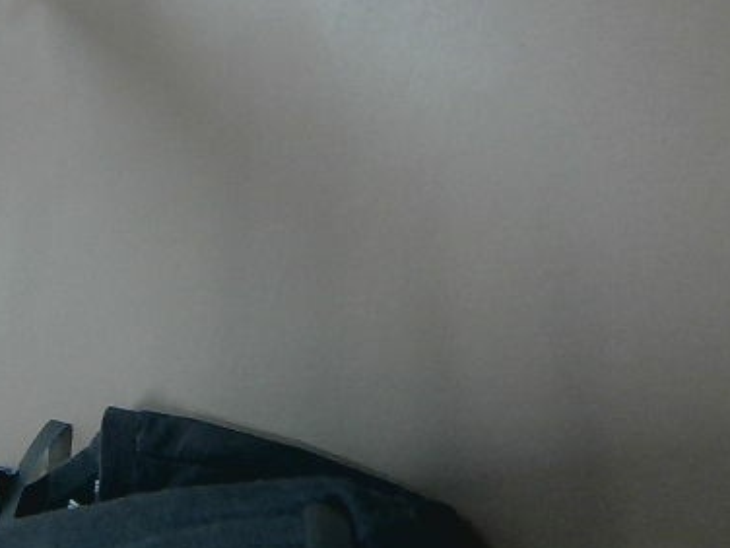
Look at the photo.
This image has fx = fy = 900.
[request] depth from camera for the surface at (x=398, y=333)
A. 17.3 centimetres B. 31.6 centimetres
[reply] B
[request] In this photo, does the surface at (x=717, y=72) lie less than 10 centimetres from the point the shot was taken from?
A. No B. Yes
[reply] A
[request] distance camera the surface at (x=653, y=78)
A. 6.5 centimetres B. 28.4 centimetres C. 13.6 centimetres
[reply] B
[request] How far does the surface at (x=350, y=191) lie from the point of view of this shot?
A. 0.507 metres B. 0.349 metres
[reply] B
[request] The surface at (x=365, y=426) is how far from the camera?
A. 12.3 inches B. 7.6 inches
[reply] A
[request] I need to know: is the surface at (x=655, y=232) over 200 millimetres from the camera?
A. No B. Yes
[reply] B
